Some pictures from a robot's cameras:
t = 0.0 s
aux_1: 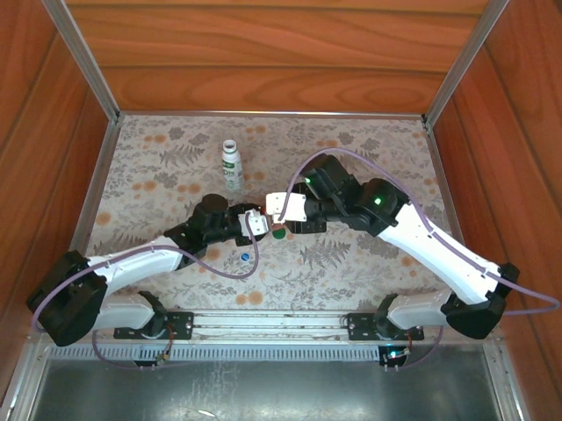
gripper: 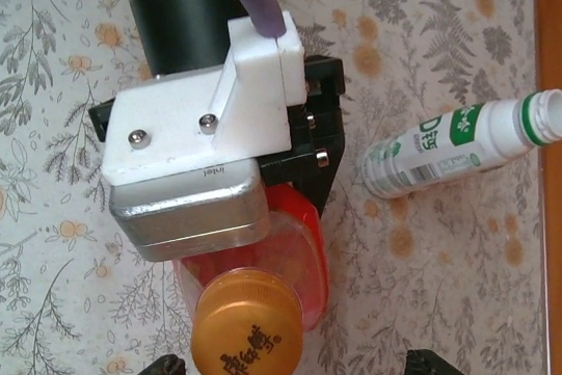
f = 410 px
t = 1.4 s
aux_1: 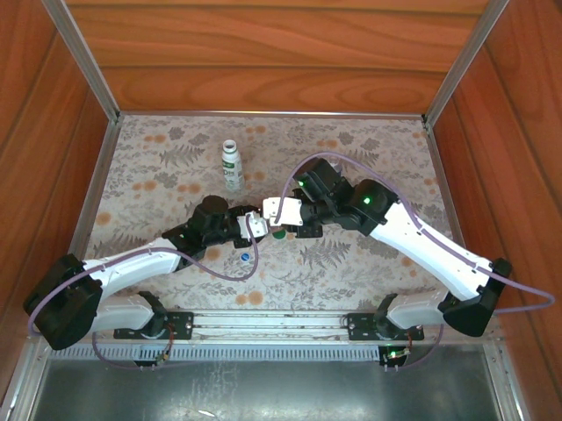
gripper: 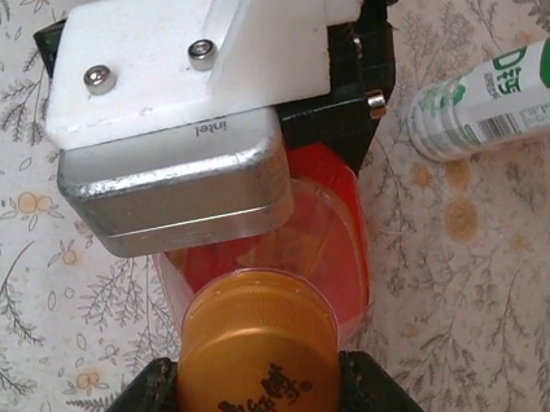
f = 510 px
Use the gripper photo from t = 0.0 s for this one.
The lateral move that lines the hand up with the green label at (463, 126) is 14.1 centimetres right.
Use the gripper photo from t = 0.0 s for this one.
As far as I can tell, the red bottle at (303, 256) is 14.3 centimetres from the camera.
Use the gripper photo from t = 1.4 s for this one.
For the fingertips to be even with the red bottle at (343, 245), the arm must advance 3.8 centimetres.
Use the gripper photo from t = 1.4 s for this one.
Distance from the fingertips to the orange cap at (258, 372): 0.9 centimetres.
